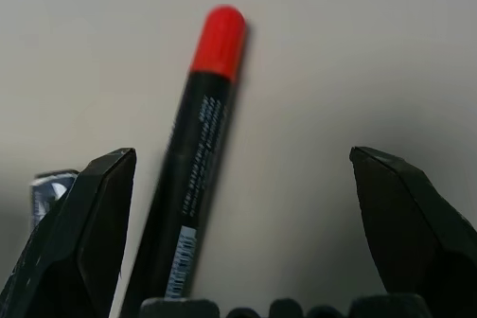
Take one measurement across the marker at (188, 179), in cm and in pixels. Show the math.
Actual size ≈ 1.7 cm
Endpoints: (161, 172), (207, 185)
Apparent size = √((207 − 161)² + (185 − 172)²) = 48 px
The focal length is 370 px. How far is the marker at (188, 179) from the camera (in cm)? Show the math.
Depth = focal length × actual size / apparent size = 370 × 1.7 / 48 = 13.1 cm
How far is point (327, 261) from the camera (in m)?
0.12
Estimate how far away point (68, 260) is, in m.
0.07
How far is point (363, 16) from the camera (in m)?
0.15
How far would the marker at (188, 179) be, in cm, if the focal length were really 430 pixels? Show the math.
Depth = focal length × actual size / apparent size = 430 × 1.7 / 48 = 15.2 cm
